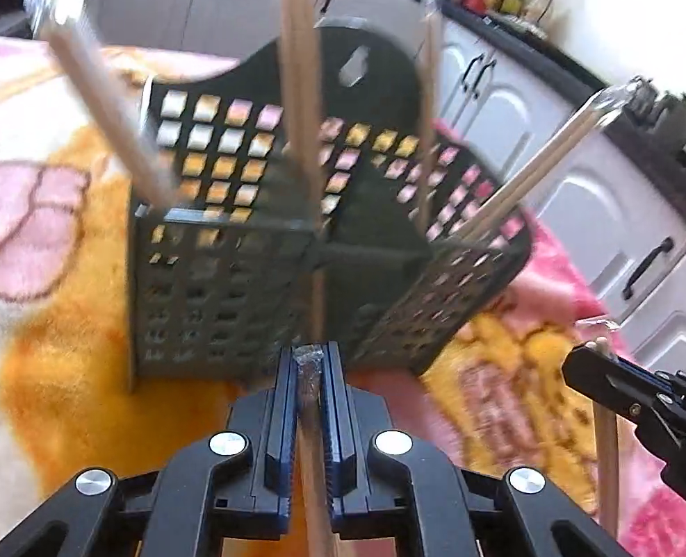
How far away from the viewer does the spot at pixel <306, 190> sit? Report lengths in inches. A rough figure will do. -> 7 in.
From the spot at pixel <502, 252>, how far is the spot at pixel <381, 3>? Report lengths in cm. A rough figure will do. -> 140 cm.
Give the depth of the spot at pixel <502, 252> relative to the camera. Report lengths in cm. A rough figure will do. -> 19 cm.
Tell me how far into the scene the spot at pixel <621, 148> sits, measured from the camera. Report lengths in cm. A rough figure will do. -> 61 cm.
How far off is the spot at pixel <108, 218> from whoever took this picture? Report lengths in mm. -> 244 mm.
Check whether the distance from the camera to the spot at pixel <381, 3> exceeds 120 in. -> No.
